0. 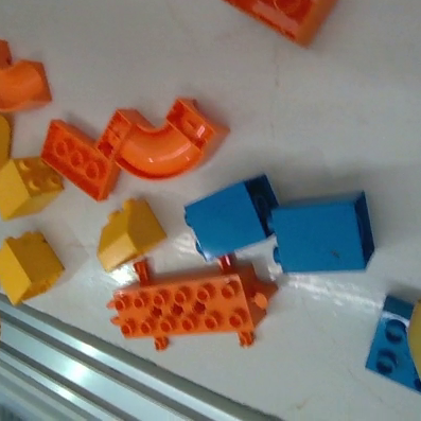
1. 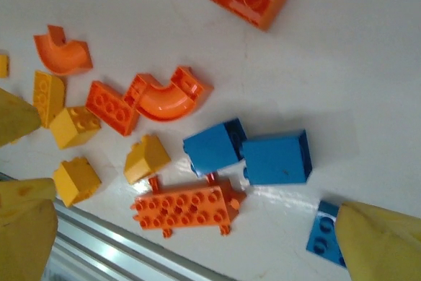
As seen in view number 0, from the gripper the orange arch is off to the left.
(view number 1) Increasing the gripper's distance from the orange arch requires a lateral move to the right.
